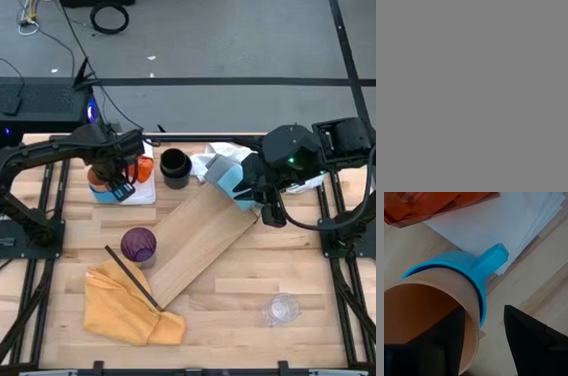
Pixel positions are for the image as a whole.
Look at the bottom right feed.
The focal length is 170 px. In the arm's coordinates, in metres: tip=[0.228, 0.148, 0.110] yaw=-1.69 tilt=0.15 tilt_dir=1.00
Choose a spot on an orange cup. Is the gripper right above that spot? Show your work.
Orange cup: pixel (423, 317)
Going straight down, the gripper lands at: (492, 273)
Offset right in the image ≈ -0.066 m
Offset up in the image ≈ -0.027 m
Image right, in the arm's axes = (cos(yaw), sin(yaw)) = (cos(-1.69), sin(-1.69)) = (-0.119, -0.993)
Image up, in the arm's axes = (-sin(yaw), cos(yaw)) = (0.993, -0.119)
Move = offset right * image right + offset up * image up = -0.066 * (-0.119, -0.993) + (-0.027) * (0.993, -0.119) = (-0.019, 0.069) m
New position = tip + move = (0.228, 0.148) + (-0.019, 0.069) = (0.209, 0.217) m
Length of the move = sqrt((-0.019)^2 + 0.069^2) = 0.072 m
Lined up (within 0.02 m)? 0.072 >= 0.02, so no
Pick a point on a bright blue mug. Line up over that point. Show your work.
Bright blue mug: pixel (461, 268)
Going straight down, the gripper lands at: (492, 273)
Offset right in the image ≈ -0.025 m
Offset up in the image ≈ 0.023 m
Image right, in the arm's axes = (cos(yaw), sin(yaw)) = (cos(-1.69), sin(-1.69)) = (-0.119, -0.993)
Image up, in the arm's axes = (-sin(yaw), cos(yaw)) = (0.993, -0.119)
Move = offset right * image right + offset up * image up = -0.025 * (-0.119, -0.993) + 0.023 * (0.993, -0.119) = (0.026, 0.022) m
New position = tip + move = (0.228, 0.148) + (0.026, 0.022) = (0.254, 0.170) m
Length of the move = sqrt(0.026^2 + 0.022^2) = 0.034 m
Lined up already (within 0.02 m)? 0.034 >= 0.02, so no
